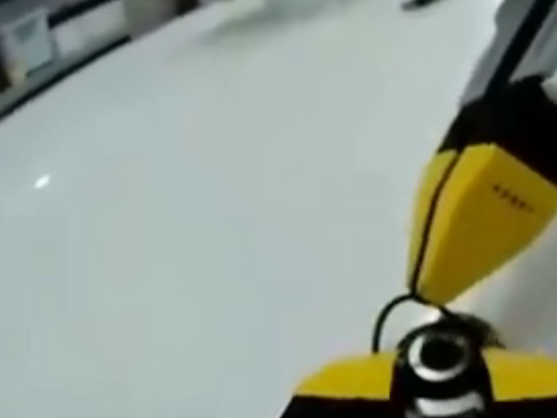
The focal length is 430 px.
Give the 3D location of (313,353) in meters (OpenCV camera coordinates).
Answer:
(0.011, 0.058, 0.167)

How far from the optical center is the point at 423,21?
0.496 m

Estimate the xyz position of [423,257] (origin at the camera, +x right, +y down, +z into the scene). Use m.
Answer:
(0.044, 0.016, 0.126)

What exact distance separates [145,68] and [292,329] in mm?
668

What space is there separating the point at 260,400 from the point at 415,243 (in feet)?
0.284

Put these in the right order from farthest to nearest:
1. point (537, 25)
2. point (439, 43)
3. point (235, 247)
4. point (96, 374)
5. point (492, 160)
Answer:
1. point (439, 43)
2. point (235, 247)
3. point (96, 374)
4. point (537, 25)
5. point (492, 160)

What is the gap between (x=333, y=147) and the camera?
291 millimetres

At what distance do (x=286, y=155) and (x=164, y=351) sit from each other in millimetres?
162

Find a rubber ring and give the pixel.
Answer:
[388,312]

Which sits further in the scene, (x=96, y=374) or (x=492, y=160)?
(x=96, y=374)

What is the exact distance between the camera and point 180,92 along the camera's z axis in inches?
20.46

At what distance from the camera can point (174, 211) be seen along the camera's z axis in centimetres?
28.9

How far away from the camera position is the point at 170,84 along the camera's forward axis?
0.565 m

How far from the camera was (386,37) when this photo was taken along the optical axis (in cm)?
47.4

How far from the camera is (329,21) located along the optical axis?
61.6cm

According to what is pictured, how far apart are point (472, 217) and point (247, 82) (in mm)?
396

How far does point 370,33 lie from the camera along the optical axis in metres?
0.502

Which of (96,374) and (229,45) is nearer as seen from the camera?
(96,374)
